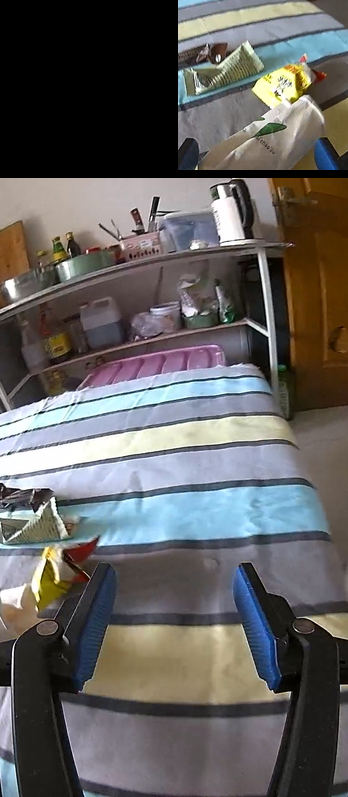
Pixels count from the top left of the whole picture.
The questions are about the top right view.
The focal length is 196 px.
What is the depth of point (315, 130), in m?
0.121
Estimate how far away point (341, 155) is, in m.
0.139
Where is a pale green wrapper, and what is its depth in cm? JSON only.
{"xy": [223, 74], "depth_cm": 17.6}
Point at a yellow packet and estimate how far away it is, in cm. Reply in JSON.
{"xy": [284, 83], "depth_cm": 16.1}
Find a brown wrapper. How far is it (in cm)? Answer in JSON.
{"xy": [188, 58], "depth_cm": 19.2}
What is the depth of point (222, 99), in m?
0.171
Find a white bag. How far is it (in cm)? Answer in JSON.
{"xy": [263, 153], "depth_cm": 10.3}
